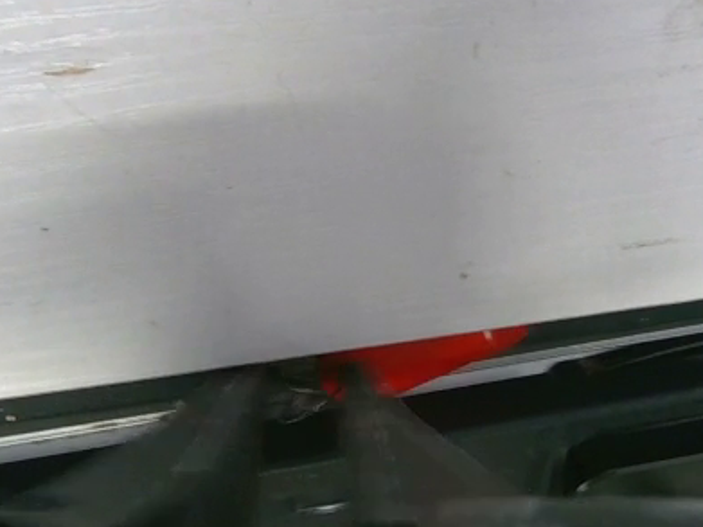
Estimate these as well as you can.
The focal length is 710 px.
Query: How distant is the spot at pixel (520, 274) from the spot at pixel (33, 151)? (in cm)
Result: Roughly 8.0 cm.
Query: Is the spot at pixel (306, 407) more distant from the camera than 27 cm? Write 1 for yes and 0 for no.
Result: 0
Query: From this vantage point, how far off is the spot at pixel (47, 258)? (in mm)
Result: Maybe 104 mm.
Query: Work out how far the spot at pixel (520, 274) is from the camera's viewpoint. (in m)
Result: 0.124 m.
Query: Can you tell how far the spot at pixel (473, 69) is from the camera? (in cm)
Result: 9.9 cm.
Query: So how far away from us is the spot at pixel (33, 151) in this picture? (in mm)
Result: It's 94 mm away.
